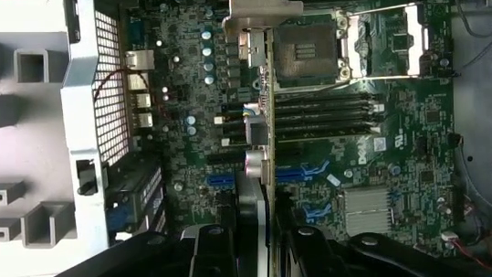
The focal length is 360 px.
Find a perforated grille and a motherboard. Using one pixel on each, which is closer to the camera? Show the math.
Perforated grille: pixel (109, 103), depth ≈ 26.7 cm
Motherboard: pixel (361, 85), depth ≈ 34.2 cm
Compare the depths: 26.7 < 34.2
Closer to the camera: perforated grille
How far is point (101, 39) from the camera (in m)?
0.260
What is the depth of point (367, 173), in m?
0.349
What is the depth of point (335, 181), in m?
0.348
